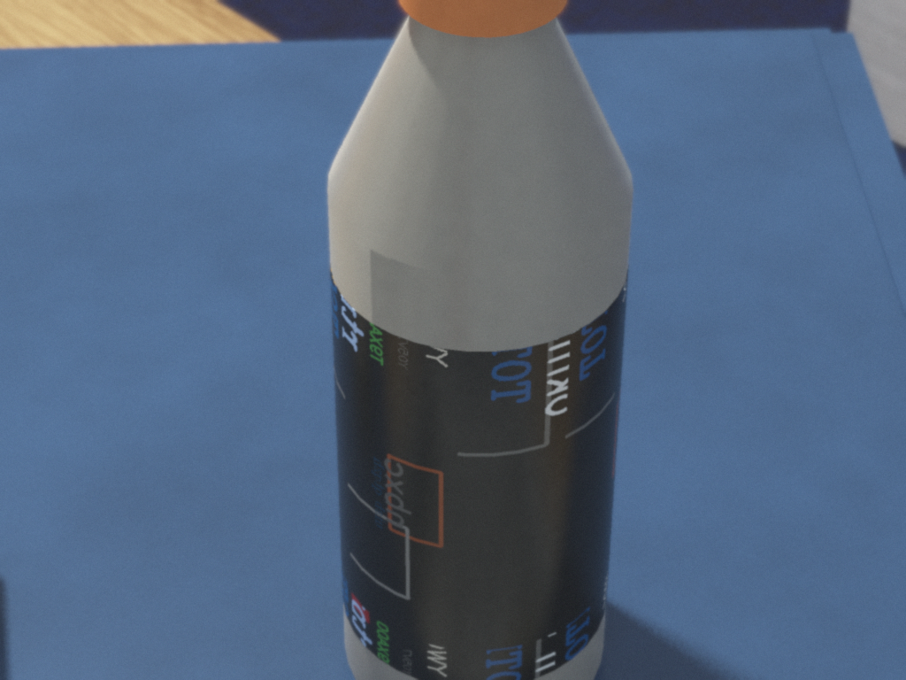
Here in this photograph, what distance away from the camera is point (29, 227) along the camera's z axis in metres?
0.614

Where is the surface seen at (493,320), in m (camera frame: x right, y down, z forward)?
(0.007, -0.003, 0.404)

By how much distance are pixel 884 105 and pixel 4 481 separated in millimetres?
2123

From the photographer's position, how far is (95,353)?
0.573 m

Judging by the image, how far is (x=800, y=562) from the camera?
516 millimetres

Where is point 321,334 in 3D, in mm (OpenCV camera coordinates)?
(-34, -1, 579)

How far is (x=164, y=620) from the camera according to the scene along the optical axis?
0.501 metres

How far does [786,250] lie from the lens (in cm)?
60.8

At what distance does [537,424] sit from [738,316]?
0.174 meters

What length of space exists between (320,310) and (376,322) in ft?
0.571

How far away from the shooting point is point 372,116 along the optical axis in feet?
1.325

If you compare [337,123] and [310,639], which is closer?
[310,639]

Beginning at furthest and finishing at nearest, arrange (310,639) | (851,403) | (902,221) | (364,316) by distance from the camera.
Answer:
(902,221) > (851,403) > (310,639) > (364,316)

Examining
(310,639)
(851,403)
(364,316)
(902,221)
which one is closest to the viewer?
(364,316)

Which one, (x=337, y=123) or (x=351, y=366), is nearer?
(x=351, y=366)

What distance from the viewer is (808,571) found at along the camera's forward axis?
0.513 meters

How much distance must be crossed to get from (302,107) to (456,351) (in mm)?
265

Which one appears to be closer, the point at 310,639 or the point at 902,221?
the point at 310,639

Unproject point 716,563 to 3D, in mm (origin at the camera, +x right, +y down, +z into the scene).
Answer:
(60, 51, 515)

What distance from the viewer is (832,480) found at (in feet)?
1.762

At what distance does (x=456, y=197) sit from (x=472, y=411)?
45 mm

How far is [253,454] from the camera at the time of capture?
543 millimetres

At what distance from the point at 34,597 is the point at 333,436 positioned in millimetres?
84
